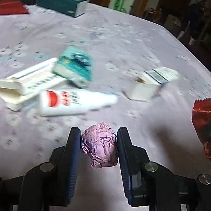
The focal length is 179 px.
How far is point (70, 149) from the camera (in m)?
0.093
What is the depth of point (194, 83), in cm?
39.1
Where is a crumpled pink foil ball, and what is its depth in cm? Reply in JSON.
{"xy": [99, 144], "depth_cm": 10.6}
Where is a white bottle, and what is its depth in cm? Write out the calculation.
Location: (71, 101)
Opposite edges: (77, 88), (78, 114)
Span in pixels = sqrt((78 - 77)^2 + (114 - 88)^2) = 26 px
Real span: about 3.0 cm
Distance = focal length * real span / span in pixels = 179 * 3.0 / 26 = 20.7 cm
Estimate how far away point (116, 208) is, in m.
0.134
